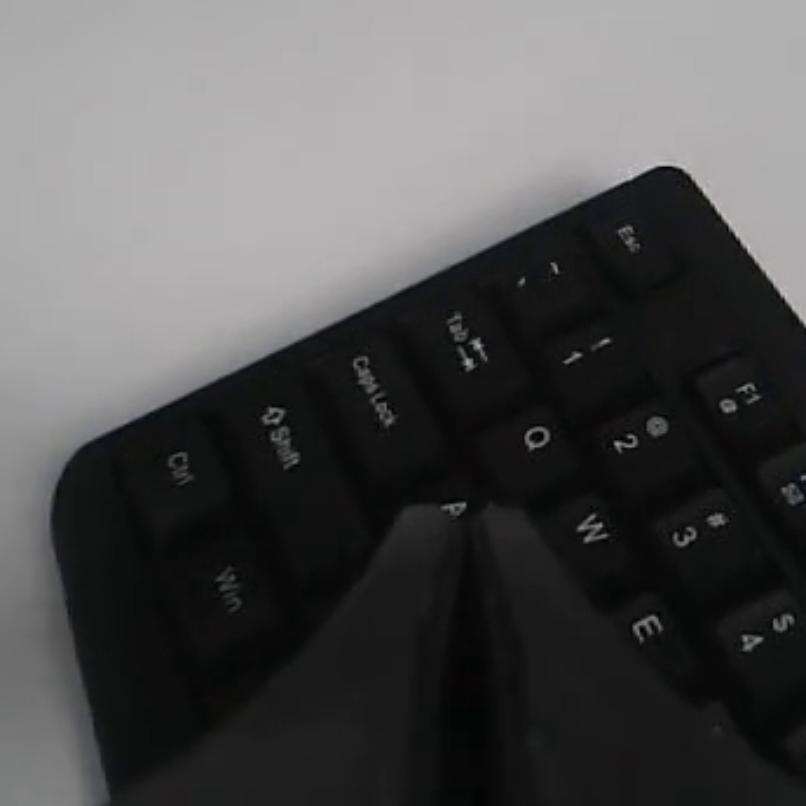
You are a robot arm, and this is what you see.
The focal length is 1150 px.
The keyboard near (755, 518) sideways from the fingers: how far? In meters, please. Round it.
right by 0.05 m
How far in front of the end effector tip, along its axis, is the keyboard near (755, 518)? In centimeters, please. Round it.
7 cm
